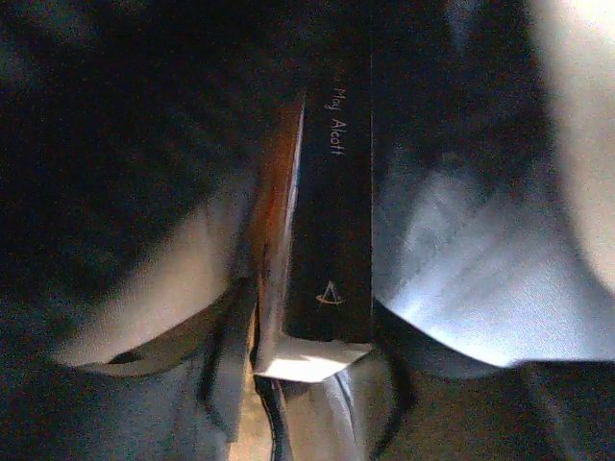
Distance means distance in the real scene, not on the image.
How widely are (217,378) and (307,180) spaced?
60 millimetres

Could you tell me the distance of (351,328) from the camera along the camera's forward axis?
8.7cm

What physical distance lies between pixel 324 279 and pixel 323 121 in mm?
56

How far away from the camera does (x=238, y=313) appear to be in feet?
0.344

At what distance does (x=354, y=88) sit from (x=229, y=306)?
0.085 metres

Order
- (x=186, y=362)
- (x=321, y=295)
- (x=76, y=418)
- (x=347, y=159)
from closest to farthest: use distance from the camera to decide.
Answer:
(x=76, y=418)
(x=186, y=362)
(x=321, y=295)
(x=347, y=159)

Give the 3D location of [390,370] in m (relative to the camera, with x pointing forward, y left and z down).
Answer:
(0.065, -0.014, 0.023)

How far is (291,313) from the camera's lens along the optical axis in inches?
3.42

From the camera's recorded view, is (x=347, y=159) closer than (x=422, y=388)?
No

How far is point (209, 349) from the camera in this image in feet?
0.264

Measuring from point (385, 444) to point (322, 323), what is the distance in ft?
0.092

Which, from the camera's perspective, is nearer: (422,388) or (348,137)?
(422,388)

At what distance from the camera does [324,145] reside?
0.116 meters

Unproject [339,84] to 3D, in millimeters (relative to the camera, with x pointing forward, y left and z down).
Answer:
(131, -11, -52)

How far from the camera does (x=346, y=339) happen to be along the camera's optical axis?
3.37 inches

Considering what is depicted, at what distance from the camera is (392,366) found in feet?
0.233

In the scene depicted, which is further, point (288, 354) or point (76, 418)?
point (288, 354)

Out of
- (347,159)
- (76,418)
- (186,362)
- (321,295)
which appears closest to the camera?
(76,418)

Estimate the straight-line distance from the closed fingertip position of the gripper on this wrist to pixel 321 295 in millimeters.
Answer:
59

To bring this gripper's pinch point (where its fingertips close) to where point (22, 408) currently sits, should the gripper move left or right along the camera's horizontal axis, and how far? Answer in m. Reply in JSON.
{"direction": "left", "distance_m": 0.020}

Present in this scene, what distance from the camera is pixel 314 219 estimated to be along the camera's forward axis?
102 mm

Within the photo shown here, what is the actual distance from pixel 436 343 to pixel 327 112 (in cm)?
7.8

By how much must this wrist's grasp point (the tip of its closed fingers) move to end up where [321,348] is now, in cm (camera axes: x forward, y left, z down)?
(-6.2, -0.7, 0.6)

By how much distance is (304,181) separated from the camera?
108 mm

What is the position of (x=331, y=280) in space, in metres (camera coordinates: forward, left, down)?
(0.093, -0.006, 0.012)
